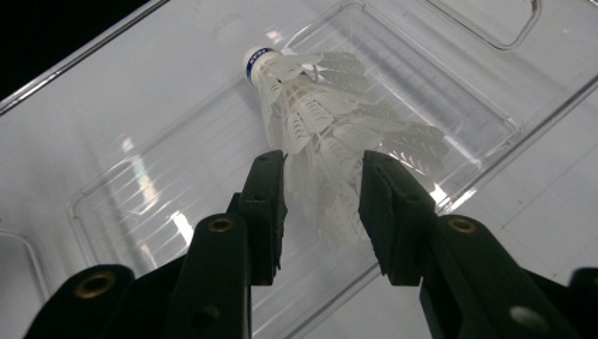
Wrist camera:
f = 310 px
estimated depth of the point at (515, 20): 20.1 centimetres
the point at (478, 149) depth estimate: 17.5 centimetres
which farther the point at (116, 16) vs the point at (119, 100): the point at (116, 16)
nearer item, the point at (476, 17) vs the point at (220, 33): the point at (476, 17)
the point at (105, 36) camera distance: 26.6 centimetres
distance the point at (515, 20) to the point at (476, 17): 2.4 centimetres
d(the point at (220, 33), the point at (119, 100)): 9.5 centimetres
